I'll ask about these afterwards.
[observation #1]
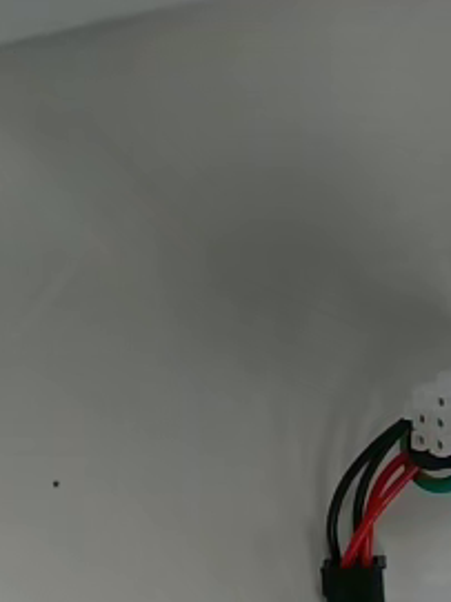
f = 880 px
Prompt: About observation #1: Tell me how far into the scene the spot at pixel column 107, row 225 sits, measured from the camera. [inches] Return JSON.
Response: {"result_in": 8.5}

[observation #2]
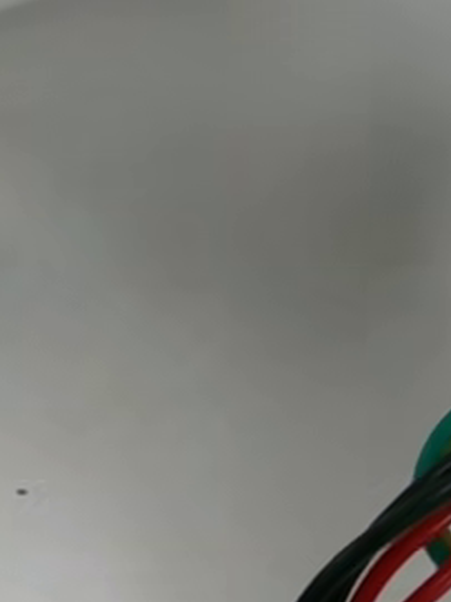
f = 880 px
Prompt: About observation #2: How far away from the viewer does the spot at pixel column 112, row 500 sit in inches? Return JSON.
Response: {"result_in": 7.8}

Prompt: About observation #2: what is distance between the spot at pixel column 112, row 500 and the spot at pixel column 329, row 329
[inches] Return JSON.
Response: {"result_in": 2.5}

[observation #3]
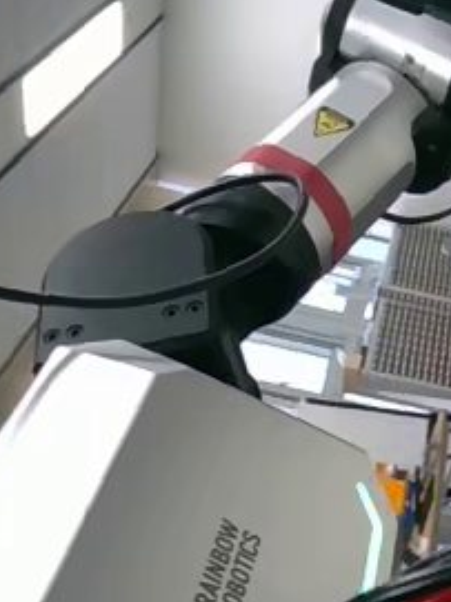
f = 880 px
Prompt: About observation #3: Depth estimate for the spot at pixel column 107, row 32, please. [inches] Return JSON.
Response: {"result_in": 186.5}

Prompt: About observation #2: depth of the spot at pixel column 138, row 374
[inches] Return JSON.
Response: {"result_in": 7.8}

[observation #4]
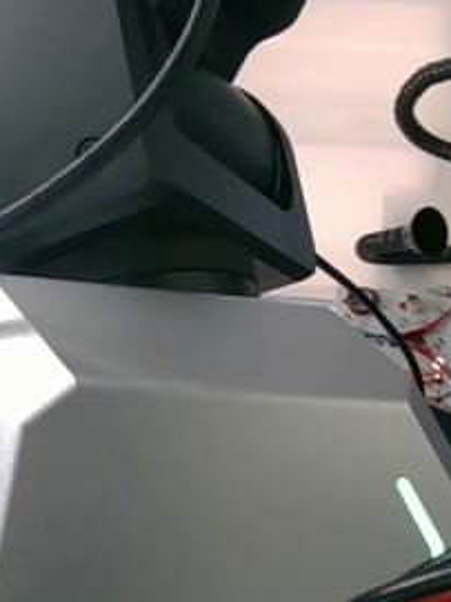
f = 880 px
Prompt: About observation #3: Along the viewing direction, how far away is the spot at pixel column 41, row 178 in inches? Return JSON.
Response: {"result_in": 174.0}

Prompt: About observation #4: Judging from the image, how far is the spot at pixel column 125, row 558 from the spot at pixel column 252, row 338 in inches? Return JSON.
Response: {"result_in": 2.9}

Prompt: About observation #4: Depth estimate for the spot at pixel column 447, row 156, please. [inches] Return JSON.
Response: {"result_in": 121.4}

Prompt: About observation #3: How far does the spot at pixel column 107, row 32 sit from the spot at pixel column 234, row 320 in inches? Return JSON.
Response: {"result_in": 176.2}

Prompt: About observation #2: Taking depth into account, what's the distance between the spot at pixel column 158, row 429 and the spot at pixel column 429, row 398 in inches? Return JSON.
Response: {"result_in": 2.4}

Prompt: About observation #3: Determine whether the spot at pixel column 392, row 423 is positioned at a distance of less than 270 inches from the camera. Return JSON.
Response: {"result": true}

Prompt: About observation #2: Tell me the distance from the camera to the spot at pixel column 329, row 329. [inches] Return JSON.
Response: {"result_in": 7.4}

